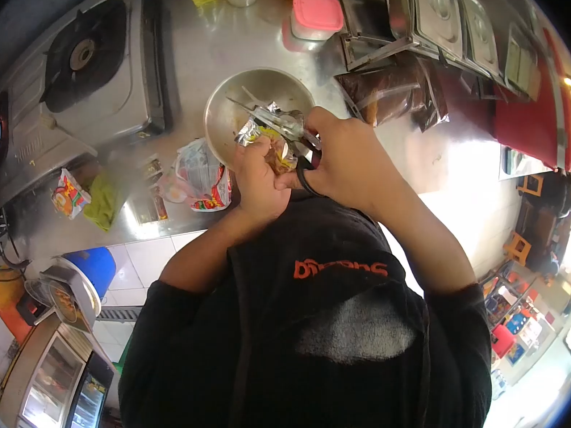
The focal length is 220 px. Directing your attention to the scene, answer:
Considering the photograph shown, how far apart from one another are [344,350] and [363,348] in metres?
0.019

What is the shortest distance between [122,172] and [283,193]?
0.361 meters

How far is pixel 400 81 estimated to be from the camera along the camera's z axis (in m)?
0.403

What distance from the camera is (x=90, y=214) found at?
0.382m

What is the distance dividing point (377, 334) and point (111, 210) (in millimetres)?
538

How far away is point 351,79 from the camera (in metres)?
0.412

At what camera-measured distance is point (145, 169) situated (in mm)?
403

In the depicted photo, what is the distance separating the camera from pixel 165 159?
1.350ft

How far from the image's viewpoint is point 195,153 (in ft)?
1.360

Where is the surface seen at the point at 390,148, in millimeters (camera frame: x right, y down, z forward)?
(314, -195, 594)

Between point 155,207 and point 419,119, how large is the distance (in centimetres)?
66.8

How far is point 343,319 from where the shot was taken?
0.197m

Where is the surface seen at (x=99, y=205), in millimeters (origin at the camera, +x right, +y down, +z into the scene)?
(-417, -23, 371)

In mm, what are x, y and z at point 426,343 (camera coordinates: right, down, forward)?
(140, 124, 157)

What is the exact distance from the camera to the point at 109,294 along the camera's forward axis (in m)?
1.327

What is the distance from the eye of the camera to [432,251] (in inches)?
8.50
